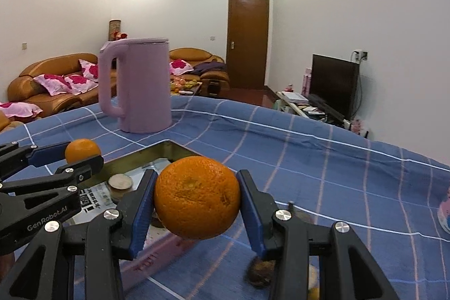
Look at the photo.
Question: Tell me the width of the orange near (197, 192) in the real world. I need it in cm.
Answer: 4.3 cm

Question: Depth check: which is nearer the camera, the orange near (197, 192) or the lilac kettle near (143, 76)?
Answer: the orange

